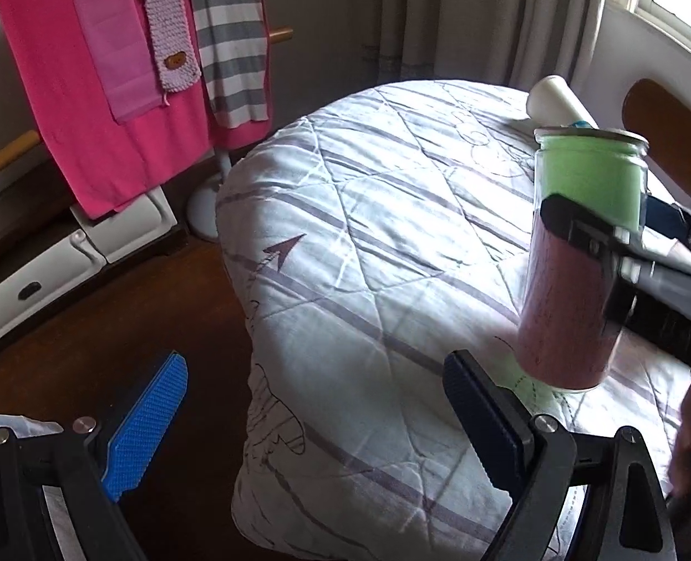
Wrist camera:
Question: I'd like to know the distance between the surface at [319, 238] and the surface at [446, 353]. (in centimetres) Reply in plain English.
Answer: Just about 11.6 centimetres.

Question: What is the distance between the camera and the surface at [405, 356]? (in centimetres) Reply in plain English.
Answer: 19.1 centimetres or so.

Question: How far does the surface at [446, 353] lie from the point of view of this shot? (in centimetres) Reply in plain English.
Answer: The camera is 19.1 centimetres from the surface at [446, 353].

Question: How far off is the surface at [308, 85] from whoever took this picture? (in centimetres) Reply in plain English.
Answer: Somewhere near 121.0 centimetres.

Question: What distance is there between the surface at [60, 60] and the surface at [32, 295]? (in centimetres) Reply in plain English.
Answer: I get 77.0 centimetres.

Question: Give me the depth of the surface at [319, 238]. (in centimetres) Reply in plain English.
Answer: Approximately 23.8 centimetres.

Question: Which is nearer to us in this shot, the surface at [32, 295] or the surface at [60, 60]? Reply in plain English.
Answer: The surface at [60, 60], it seems.

